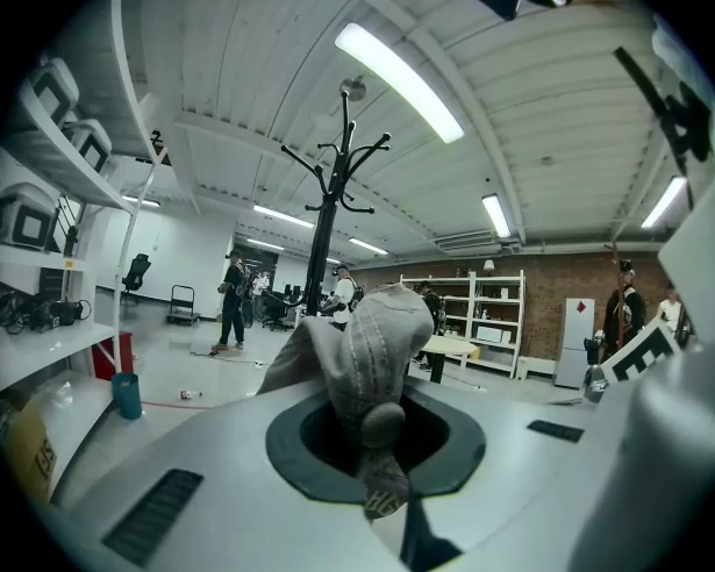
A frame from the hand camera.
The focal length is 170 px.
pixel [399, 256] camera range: 4.77 m
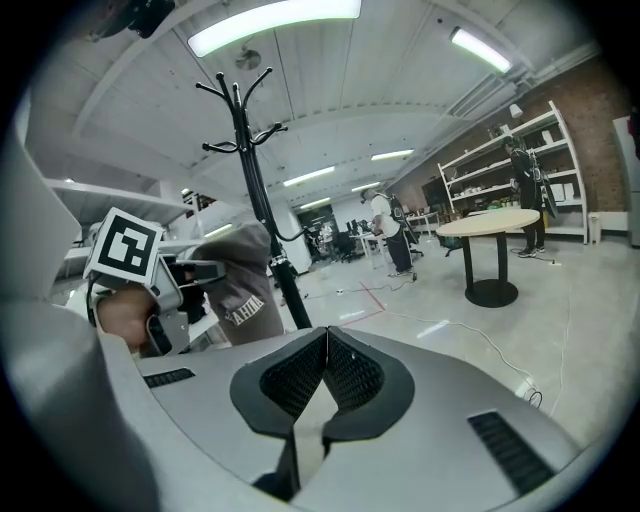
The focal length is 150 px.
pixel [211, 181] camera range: 2.35 m
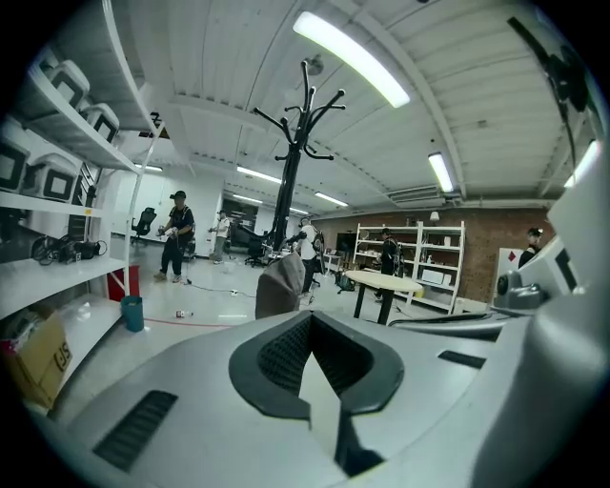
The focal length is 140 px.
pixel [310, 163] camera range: 2.94 m
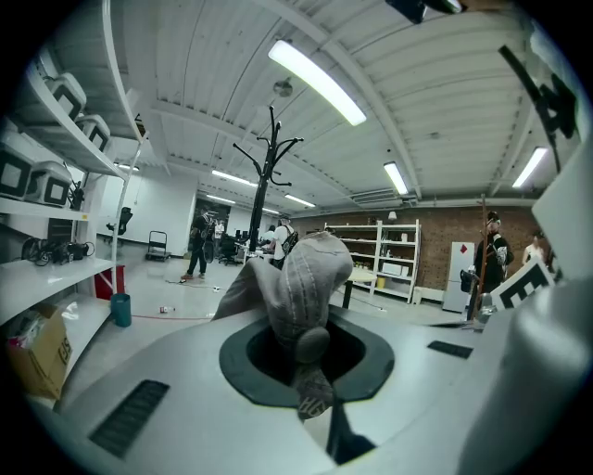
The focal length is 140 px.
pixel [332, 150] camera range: 2.33 m
